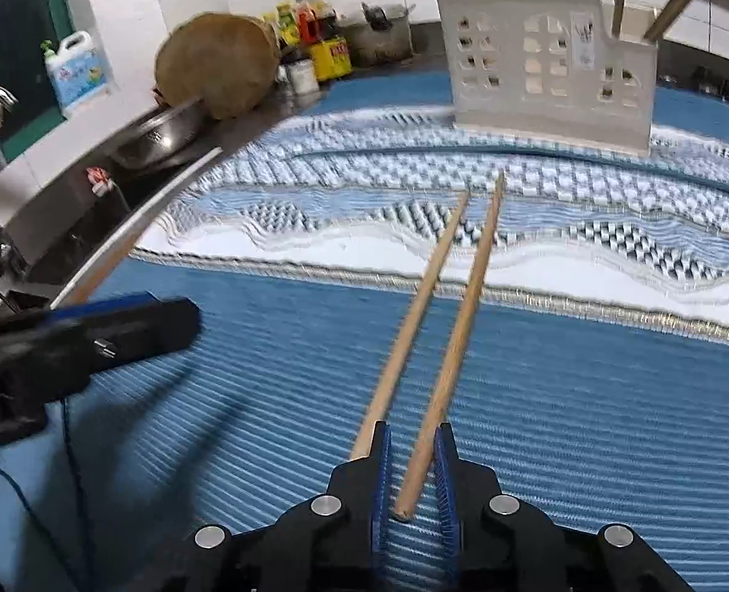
- front-most of the surface at (492,349), the blue patterned cloth located at (654,413): blue patterned cloth located at (654,413)
- which nearer the surface at (458,234) vs the white utensil holder located at (550,70): surface at (458,234)
- the surface at (159,365) observed depth (centimeters): 19.9
- the surface at (146,373) depth value (centimeters): 19.6
